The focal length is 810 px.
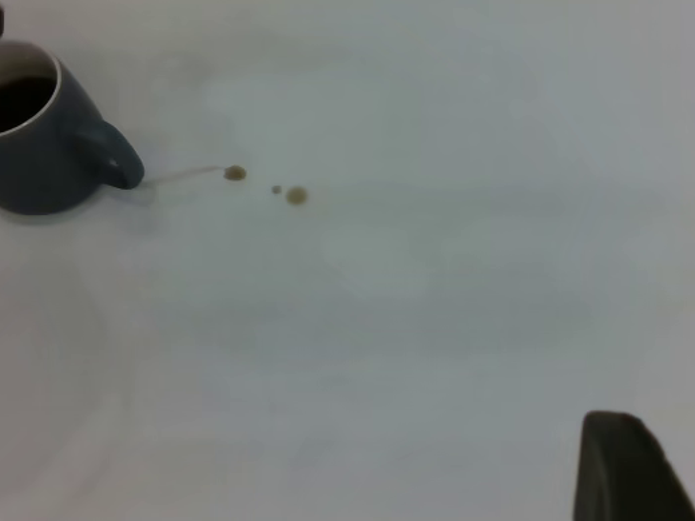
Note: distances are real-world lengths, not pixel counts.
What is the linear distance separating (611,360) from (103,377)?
1.023ft

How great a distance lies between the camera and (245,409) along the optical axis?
49.3 centimetres

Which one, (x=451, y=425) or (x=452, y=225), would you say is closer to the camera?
(x=451, y=425)

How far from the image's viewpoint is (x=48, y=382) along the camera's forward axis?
50.6cm

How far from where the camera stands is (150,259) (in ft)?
1.794

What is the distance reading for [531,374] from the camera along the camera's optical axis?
497 mm

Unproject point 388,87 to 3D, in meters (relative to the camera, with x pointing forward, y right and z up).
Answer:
(0.613, 0.031, 0.131)

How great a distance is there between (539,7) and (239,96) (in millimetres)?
250

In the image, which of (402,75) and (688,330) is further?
(402,75)

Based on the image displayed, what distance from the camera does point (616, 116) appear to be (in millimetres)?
591

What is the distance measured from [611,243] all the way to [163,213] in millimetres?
304

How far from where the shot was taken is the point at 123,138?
548 mm

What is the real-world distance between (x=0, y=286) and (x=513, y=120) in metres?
0.372

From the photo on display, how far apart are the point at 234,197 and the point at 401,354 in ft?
0.541

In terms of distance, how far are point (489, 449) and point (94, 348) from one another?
251mm

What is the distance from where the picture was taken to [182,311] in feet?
1.729

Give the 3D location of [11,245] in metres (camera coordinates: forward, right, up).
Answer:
(0.556, -0.226, 0.010)

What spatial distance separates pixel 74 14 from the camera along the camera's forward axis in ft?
2.166

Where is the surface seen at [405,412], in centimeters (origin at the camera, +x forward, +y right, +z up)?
(48.8, 3.5, -9.1)

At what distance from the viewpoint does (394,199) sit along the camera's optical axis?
56.3 cm

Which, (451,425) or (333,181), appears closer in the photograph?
(451,425)
